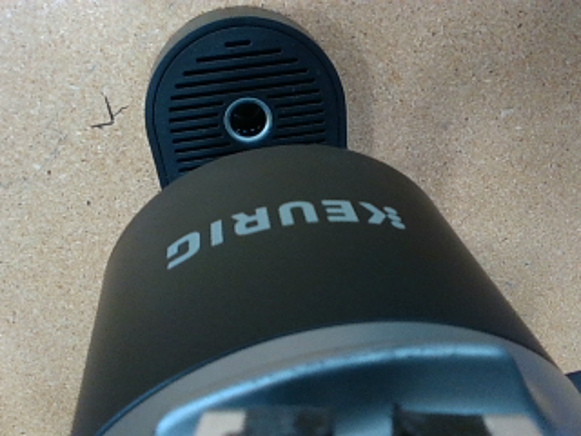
In this image, the depth of the lid at pixel (x=345, y=391) is roughly 3.7in.
In camera coordinates, the spot at pixel (x=443, y=48) has a depth of 14.1in.
The spot at pixel (x=218, y=331) has a depth from the camera of 4.0in.
The spot at pixel (x=360, y=271) sits 4.4in from the camera.
When the spot at pixel (x=364, y=358) and the spot at pixel (x=387, y=146) are compared by distance to the camera, the closer is the spot at pixel (x=364, y=358).
From the camera's viewpoint, the farther of the spot at pixel (x=456, y=307) and the spot at pixel (x=269, y=100) is the spot at pixel (x=269, y=100).
The Euclidean distance from the lid at pixel (x=345, y=391) to the spot at pixel (x=387, y=146) measures 12.1in.
